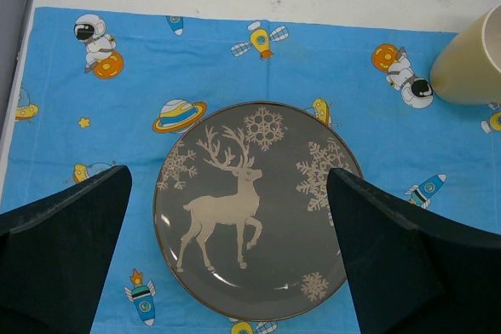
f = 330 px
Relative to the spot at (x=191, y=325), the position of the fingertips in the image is higher.
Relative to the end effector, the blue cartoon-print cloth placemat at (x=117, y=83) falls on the left.
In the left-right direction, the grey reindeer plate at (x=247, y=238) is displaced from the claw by 0.012 metres right.
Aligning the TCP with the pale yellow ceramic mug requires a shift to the right.
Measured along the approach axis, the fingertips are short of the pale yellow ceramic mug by 0.151 metres.
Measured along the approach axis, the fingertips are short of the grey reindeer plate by 0.051 metres.
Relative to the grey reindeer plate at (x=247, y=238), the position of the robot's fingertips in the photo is higher.
